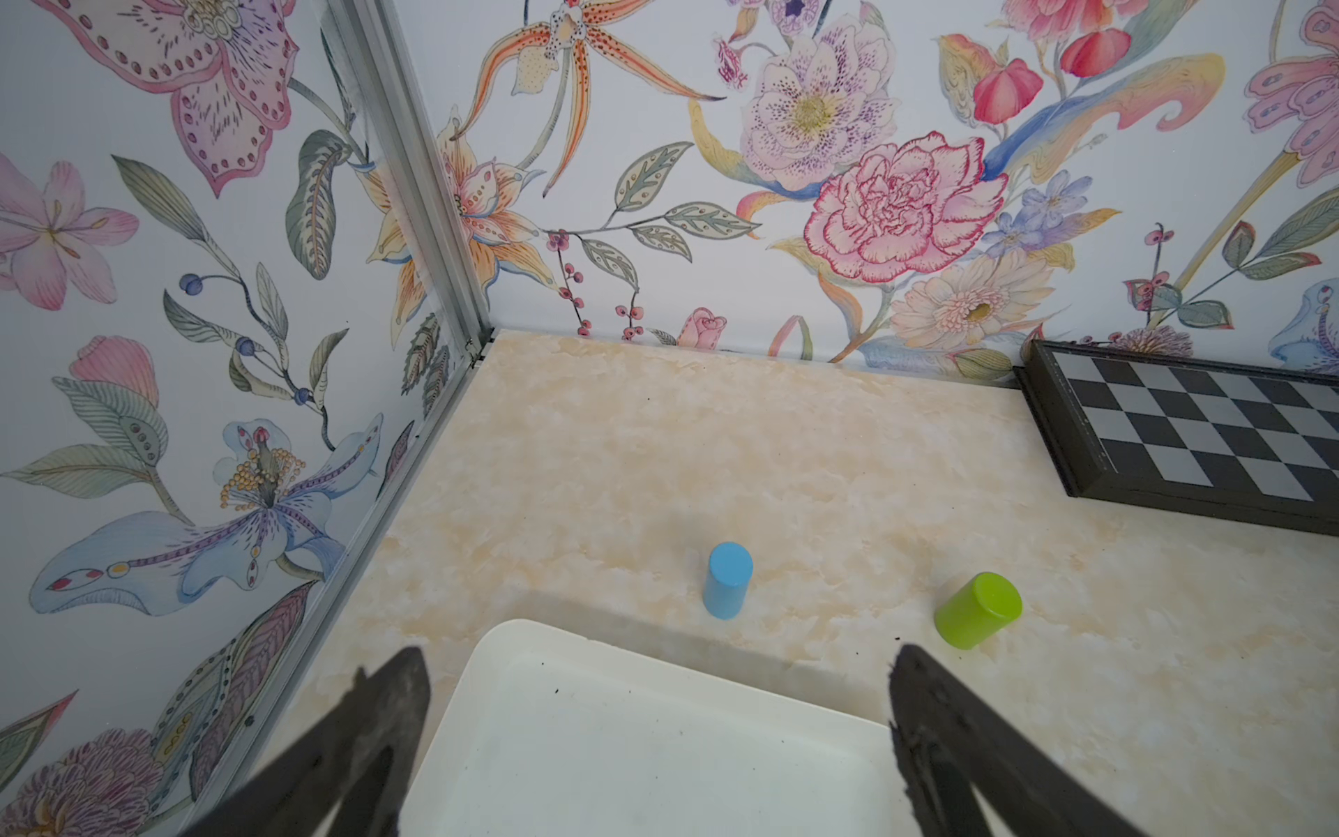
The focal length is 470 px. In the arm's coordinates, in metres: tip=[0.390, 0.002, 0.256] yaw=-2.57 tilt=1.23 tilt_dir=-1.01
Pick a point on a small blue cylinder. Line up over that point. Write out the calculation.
Small blue cylinder: pixel (726, 580)
Spot straight below the gripper: (655, 810)
Offset right in the picture ≈ 0.045 m
Offset up in the picture ≈ 0.105 m
Picture right, in the arm's axes = (cos(yaw), sin(yaw)) = (cos(-2.57), sin(-2.57)) = (-0.841, -0.541)
Picture up, in the arm's axes = (-sin(yaw), cos(yaw)) = (0.541, -0.841)
Move = offset right * picture right + offset up * picture up = 0.045 * (-0.841, -0.541) + 0.105 * (0.541, -0.841) = (0.019, -0.113) m
Goal = tip + move = (0.390, 0.002) + (0.019, -0.113) = (0.409, -0.111) m
Length of the move = sqrt(0.019^2 + (-0.113)^2) = 0.115 m
Already lined up (within 0.02 m)? 0.115 >= 0.02, so no
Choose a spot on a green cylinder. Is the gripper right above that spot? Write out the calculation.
Green cylinder: pixel (977, 609)
Spot straight below the gripper: (655, 810)
Offset right in the picture ≈ 0.205 m
Offset up in the picture ≈ 0.090 m
Picture right, in the arm's axes = (cos(yaw), sin(yaw)) = (cos(-2.57), sin(-2.57)) = (-0.841, -0.541)
Picture up, in the arm's axes = (-sin(yaw), cos(yaw)) = (0.541, -0.841)
Move = offset right * picture right + offset up * picture up = 0.205 * (-0.841, -0.541) + 0.090 * (0.541, -0.841) = (-0.124, -0.187) m
Goal = tip + move = (0.390, 0.002) + (-0.124, -0.187) = (0.266, -0.185) m
Length of the move = sqrt((-0.124)^2 + (-0.187)^2) = 0.224 m
Lined up (within 0.02 m)? 0.224 >= 0.02, so no
